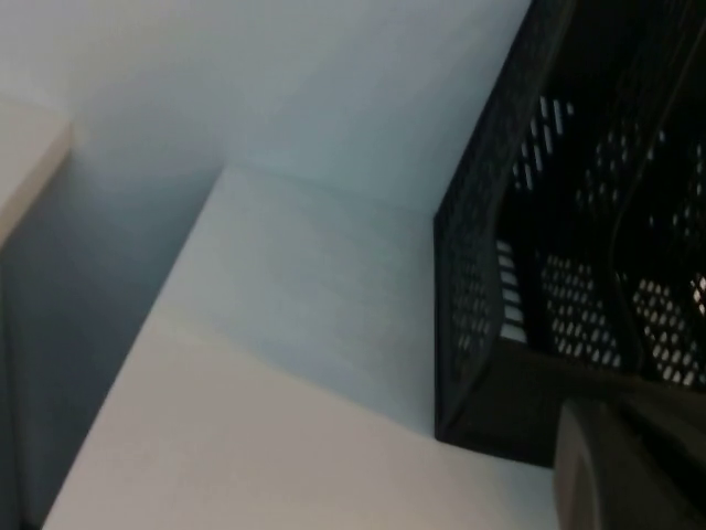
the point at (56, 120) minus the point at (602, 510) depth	56.8cm.
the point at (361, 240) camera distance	60.4cm.
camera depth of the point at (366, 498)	39.0cm.
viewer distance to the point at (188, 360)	43.8cm.
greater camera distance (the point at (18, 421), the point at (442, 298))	The point at (18, 421).
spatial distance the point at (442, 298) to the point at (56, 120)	40.8cm.
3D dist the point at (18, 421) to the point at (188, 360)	65.2cm.
